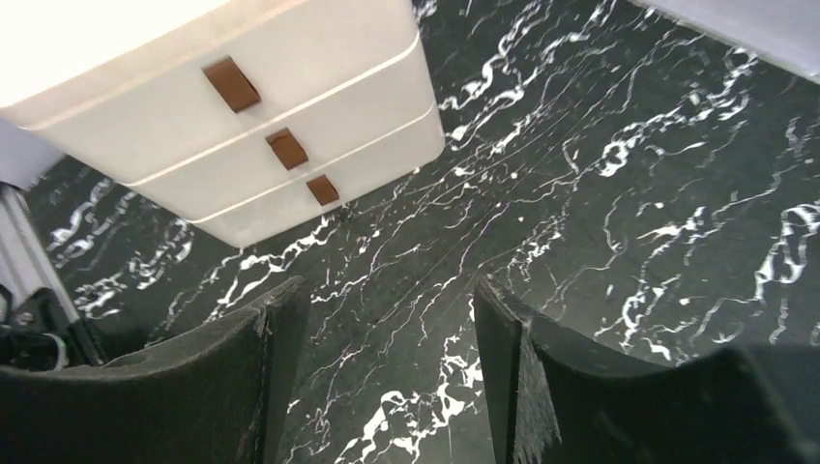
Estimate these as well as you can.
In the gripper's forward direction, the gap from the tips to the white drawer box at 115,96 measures 6 inches.
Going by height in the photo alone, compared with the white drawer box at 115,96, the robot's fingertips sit lower.
